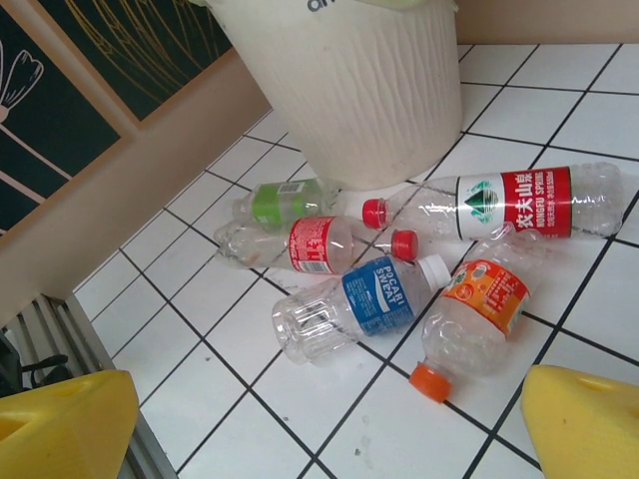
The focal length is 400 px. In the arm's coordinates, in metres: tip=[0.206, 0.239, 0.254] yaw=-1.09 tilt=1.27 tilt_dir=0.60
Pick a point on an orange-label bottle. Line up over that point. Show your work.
Orange-label bottle: at (482, 284)
Where the gripper would land: below the picture
Gap right in the picture: about 0.058 m
Gap up in the picture: about 0.147 m
Picture right, in the arm's axes = (cos(yaw), sin(yaw)) = (cos(-1.09), sin(-1.09)) = (0.462, -0.887)
Picture up, in the arm's axes = (-sin(yaw), cos(yaw)) = (0.887, 0.462)
Move = gap right * picture right + gap up * picture up = 0.058 * (0.462, -0.887) + 0.147 * (0.887, 0.462) = (0.157, 0.016) m
Goal = tip + move = (0.206, 0.239) + (0.157, 0.016) = (0.363, 0.255) m
Distance to move = sqrt(0.157^2 + 0.016^2) = 0.158 m
Lined up to begin with (within 0.02 m)? 0.158 >= 0.02, so no
